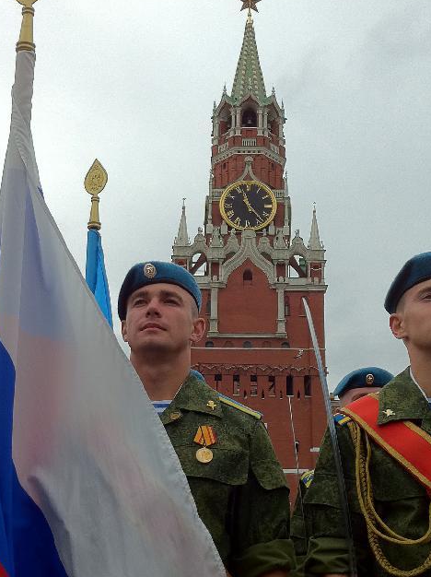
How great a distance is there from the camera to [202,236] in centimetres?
4398

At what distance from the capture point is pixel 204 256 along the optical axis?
43327 millimetres

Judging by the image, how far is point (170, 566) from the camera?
2.60m

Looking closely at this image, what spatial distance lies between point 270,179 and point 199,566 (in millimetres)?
45726

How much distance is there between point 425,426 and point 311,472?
34.7 inches

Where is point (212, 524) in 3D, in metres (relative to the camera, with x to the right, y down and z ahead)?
(-0.01, 1.07, 2.97)

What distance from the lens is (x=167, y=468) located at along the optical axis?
2794 millimetres

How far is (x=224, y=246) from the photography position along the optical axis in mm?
42893

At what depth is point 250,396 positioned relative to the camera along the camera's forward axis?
3874 centimetres

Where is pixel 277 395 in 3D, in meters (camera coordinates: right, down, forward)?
(3.68, 6.35, 38.92)

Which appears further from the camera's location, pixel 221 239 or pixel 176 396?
pixel 221 239

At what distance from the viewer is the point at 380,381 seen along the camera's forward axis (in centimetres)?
677

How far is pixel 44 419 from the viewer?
2.69 metres

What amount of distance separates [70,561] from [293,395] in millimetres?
37011

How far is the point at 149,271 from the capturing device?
3.65 metres

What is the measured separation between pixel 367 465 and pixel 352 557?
1.41 feet

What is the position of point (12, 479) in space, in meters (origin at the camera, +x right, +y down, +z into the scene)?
(-0.78, 0.74, 2.57)

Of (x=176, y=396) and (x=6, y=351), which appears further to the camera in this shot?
(x=176, y=396)

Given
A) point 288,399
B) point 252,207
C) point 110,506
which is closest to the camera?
point 110,506

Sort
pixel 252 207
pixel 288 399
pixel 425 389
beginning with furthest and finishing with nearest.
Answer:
pixel 252 207
pixel 288 399
pixel 425 389

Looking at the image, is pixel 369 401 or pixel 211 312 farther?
pixel 211 312

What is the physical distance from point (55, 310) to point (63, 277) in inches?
6.2

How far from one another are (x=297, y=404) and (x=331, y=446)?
36222 mm
